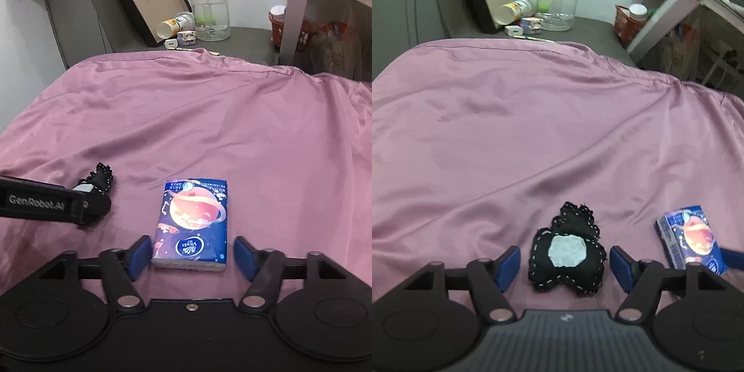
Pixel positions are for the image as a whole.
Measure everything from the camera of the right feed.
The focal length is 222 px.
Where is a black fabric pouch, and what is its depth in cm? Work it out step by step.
Position in the image: (568, 258)
Opposite edges: (532, 243), (605, 251)
Apparent size = √((605 − 532)² + (251 − 243)²) = 73 px
Actual size ≈ 5.2 cm
Distance from the camera = focal length × actual size / apparent size = 222 × 5.2 / 73 = 15.8 cm
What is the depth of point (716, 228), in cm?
20.2
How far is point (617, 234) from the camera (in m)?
0.181
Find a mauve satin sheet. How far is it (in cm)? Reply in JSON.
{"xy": [538, 133], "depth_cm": 21.8}
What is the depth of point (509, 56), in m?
0.278
